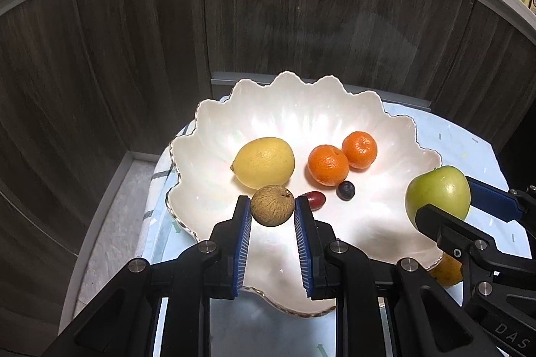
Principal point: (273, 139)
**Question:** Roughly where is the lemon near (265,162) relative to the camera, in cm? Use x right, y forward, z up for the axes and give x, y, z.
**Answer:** (-0.6, 21.8, -1.7)

